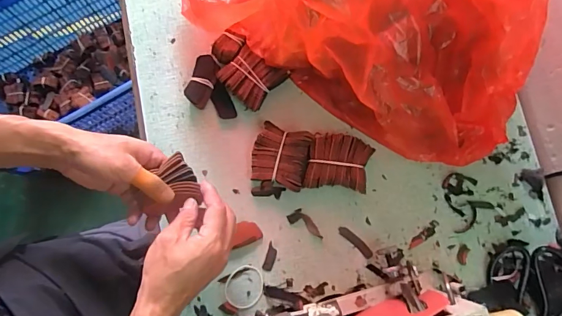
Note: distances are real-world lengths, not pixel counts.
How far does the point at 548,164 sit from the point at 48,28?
1.323m

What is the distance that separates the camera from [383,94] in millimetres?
470

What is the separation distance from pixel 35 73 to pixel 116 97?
0.444m

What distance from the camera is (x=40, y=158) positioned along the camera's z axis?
41.2 cm

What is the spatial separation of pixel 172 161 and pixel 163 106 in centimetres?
13.7

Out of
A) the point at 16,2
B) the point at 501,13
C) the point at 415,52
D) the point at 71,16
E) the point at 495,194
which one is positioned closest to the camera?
the point at 501,13

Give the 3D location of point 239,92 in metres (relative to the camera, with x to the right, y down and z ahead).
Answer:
(-0.056, -0.089, 0.541)

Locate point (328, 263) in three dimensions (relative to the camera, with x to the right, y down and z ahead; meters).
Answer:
(0.064, 0.141, 0.533)

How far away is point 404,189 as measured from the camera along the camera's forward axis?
55.7 centimetres

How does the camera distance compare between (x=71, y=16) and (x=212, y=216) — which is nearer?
(x=212, y=216)

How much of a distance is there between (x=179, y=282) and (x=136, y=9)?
404 mm

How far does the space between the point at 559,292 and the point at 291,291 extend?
34.1cm

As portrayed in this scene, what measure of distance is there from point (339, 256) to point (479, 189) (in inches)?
8.62

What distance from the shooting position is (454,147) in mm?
529

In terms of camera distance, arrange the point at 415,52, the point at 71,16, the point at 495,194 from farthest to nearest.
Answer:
the point at 71,16, the point at 495,194, the point at 415,52

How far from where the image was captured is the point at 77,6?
1197 mm

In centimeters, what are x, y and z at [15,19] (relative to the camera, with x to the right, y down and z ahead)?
(-74.8, -38.9, 112.2)

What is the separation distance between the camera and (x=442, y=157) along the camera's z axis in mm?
546

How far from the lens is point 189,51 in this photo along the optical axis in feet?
1.866

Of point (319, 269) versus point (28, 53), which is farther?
point (28, 53)

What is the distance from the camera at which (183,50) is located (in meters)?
0.572

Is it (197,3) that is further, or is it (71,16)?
(71,16)

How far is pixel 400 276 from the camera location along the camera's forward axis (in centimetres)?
49.6
